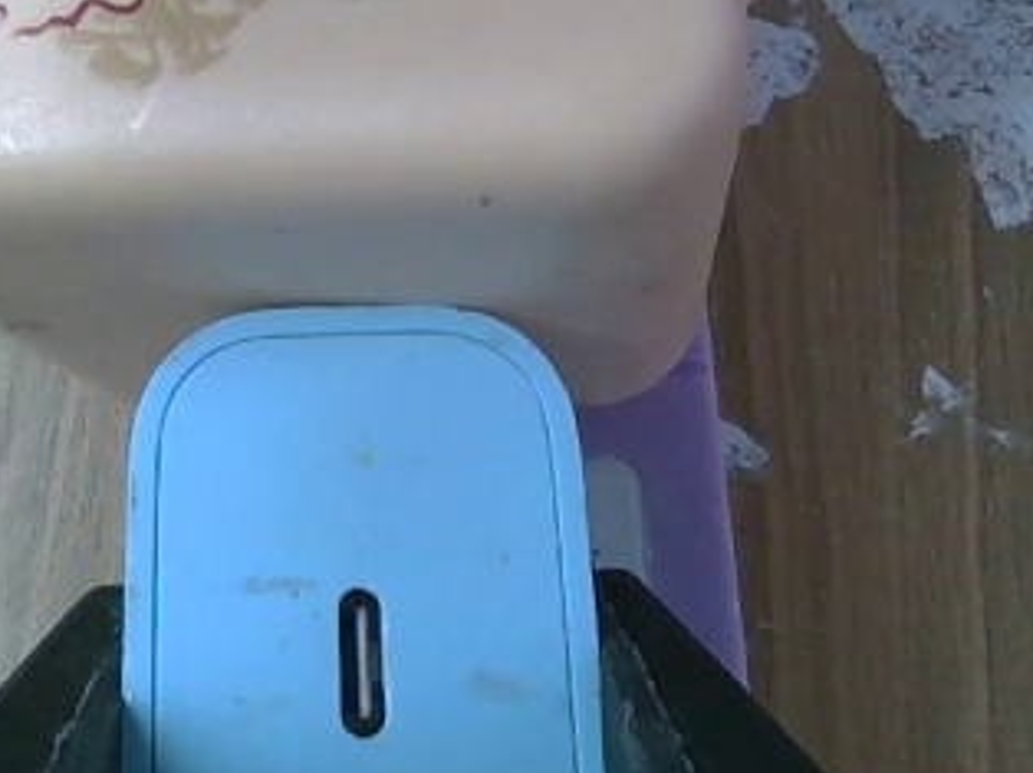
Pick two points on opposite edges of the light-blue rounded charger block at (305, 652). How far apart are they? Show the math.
Physical span ≈ 2.7 cm
Edges: (126, 652), (597, 652)
Span in the image = 597 − 126 = 471 px
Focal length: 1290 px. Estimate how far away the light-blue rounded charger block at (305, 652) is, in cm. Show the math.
Depth = focal length × physical span ÷ span in the image = 1290 × 2.7 ÷ 471 = 7.4 cm
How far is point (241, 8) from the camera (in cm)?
6.8
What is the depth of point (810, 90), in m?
0.166
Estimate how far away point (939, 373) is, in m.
0.152
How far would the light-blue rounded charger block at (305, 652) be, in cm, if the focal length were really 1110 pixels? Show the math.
Depth = focal length × physical span ÷ span in the image = 1110 × 2.7 ÷ 471 = 6.4 cm
